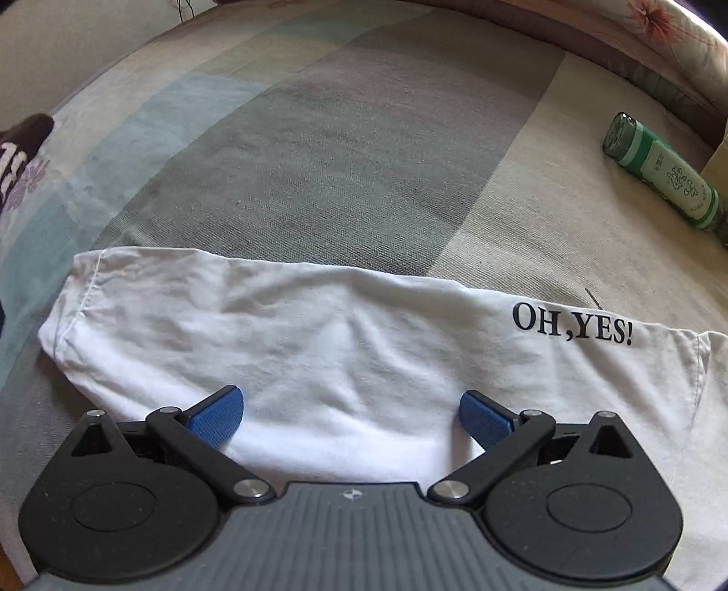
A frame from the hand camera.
The spot at pixel 492,465 nearer to the lens than the spot at pixel 567,135?
Yes.
Distance from camera to the spot at pixel 383,340: does it exceed 90 millimeters?
Yes.
Which is nearer in depth, the spot at pixel 356,195 or the spot at pixel 349,268?
The spot at pixel 349,268.
Tell me which of the spot at pixel 103,220 and the spot at pixel 215,86 is more distant from the lens.
The spot at pixel 215,86.
